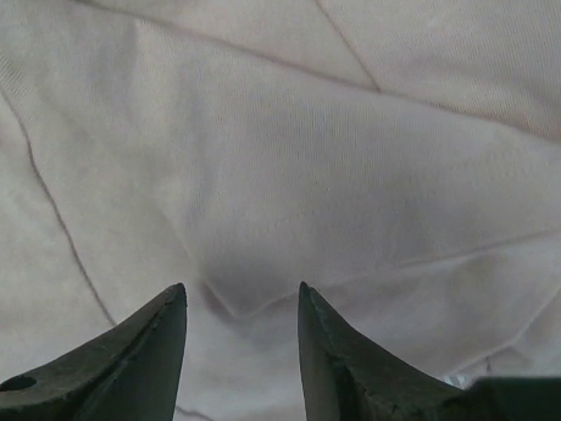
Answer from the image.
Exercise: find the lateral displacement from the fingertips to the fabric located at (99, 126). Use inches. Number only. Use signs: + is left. +1.6
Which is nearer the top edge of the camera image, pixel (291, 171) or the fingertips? pixel (291, 171)
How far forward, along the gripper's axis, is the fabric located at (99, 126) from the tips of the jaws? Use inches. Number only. 1.3
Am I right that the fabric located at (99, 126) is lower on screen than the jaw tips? no
